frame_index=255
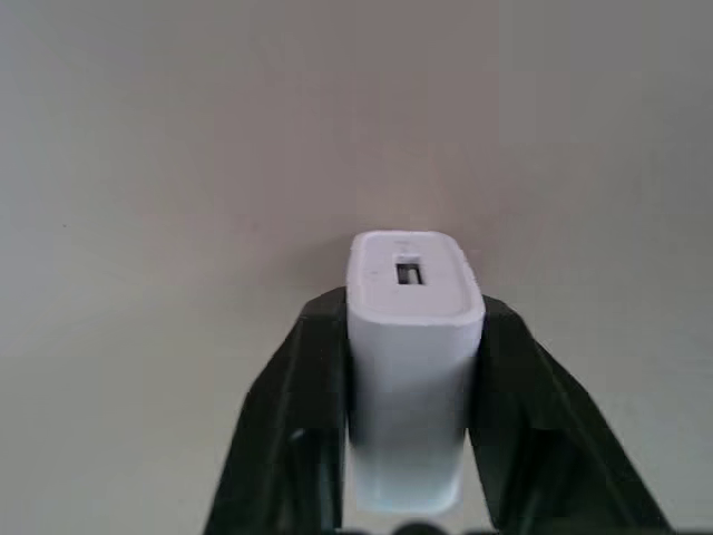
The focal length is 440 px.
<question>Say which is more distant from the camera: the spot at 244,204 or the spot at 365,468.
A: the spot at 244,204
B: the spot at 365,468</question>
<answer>A</answer>
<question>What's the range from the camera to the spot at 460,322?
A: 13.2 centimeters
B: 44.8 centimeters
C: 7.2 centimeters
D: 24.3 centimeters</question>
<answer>C</answer>
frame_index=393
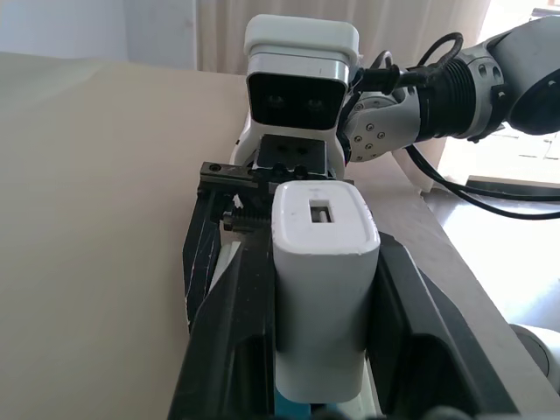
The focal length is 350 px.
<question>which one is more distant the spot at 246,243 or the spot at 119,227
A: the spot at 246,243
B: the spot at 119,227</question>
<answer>B</answer>
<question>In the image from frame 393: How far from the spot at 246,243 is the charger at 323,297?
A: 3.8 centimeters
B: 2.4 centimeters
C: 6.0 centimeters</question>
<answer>B</answer>
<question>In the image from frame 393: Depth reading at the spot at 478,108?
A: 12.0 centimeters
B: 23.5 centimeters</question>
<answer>B</answer>
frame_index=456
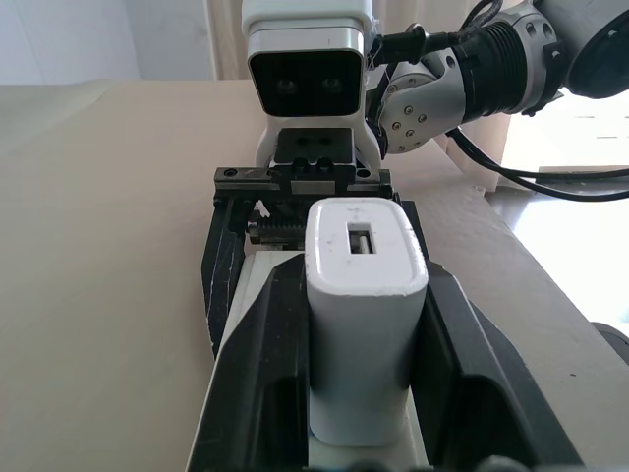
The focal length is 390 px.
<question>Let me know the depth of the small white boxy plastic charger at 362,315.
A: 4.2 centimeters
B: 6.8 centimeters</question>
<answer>B</answer>
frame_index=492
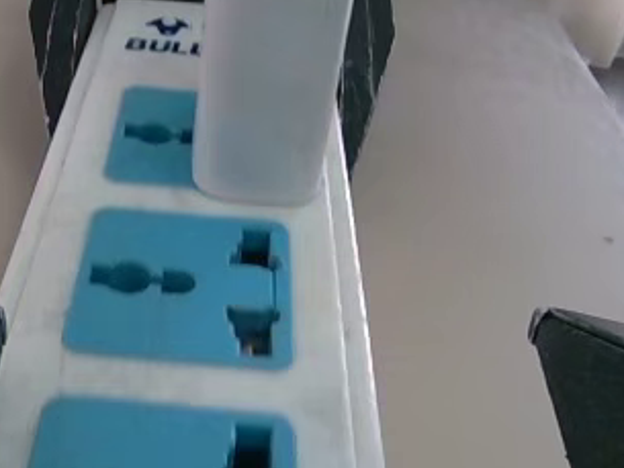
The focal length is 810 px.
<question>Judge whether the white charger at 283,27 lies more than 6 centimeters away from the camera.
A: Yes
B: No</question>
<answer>A</answer>
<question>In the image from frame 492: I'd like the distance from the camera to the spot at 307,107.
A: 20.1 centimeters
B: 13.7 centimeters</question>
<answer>B</answer>
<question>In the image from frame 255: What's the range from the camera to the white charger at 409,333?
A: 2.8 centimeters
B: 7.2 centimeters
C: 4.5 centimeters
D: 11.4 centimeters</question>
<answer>B</answer>
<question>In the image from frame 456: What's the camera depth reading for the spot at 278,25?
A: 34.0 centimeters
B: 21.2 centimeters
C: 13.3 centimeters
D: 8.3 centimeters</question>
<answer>C</answer>
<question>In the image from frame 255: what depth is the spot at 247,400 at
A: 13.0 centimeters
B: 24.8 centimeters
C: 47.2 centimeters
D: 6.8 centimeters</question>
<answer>D</answer>
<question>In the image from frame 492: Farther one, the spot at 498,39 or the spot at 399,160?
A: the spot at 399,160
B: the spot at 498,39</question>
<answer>B</answer>
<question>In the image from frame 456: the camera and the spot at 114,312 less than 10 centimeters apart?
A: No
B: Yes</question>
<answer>A</answer>
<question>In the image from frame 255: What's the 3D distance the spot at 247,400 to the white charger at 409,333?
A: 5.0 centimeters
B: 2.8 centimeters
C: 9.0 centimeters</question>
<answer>B</answer>
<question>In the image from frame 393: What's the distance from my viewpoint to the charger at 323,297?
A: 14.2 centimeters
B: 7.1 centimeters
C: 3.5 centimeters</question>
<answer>B</answer>
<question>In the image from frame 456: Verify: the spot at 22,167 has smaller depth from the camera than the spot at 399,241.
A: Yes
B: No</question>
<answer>B</answer>
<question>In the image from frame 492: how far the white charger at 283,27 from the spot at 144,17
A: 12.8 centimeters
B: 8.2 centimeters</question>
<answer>B</answer>
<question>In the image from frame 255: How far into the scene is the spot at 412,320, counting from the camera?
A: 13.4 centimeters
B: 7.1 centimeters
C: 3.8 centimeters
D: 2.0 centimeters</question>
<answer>B</answer>
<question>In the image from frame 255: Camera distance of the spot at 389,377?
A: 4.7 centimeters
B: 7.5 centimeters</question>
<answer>B</answer>
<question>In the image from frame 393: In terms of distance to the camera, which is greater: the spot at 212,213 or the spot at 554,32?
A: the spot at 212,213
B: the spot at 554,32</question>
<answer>B</answer>
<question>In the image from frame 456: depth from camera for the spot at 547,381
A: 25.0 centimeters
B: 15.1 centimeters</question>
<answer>B</answer>
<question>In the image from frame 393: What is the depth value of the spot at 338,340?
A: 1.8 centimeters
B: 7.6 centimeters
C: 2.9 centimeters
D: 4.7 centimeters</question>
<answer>B</answer>
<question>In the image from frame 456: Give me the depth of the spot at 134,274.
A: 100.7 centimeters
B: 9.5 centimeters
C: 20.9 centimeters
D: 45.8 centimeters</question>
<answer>C</answer>
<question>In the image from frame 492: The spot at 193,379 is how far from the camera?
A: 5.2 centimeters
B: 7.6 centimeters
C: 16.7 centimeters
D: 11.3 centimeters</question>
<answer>D</answer>
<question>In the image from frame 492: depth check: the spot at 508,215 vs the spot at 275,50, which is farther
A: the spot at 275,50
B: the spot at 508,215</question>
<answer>B</answer>
